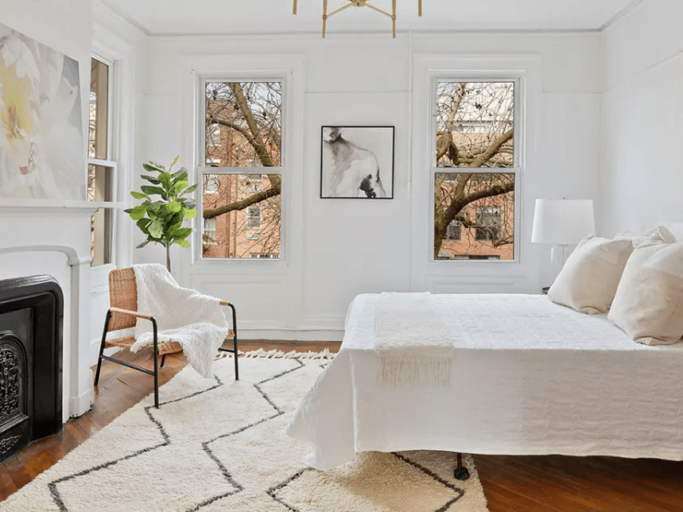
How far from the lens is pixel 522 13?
4480mm

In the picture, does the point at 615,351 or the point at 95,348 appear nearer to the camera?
the point at 615,351

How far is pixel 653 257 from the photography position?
269 centimetres

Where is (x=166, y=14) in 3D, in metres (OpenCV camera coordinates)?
(-1.40, -1.95, 4.70)

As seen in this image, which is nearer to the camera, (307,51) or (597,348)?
(597,348)

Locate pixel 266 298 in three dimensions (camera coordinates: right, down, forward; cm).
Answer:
(-65, 36, 523)

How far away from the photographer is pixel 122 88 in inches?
193

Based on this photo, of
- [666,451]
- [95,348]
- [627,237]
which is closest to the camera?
[666,451]

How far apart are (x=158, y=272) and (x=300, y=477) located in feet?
6.66

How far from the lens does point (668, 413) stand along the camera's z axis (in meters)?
2.39

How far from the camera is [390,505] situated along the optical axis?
7.60 feet

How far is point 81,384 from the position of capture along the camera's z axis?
11.1 ft

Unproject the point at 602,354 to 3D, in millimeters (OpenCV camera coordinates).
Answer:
(1089, 405, 2415)

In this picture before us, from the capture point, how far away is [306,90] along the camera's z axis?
5.05 meters

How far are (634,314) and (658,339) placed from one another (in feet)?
0.47

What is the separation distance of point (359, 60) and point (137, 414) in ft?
10.9

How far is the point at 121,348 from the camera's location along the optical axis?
4.78 m

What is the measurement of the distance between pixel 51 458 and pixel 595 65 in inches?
189

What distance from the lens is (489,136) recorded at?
5.08 metres

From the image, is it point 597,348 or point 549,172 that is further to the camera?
point 549,172

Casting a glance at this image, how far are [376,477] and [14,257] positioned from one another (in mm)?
1903

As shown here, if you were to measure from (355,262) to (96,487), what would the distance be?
9.78ft

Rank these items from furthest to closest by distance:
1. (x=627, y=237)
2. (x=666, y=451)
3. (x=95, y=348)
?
(x=95, y=348) → (x=627, y=237) → (x=666, y=451)
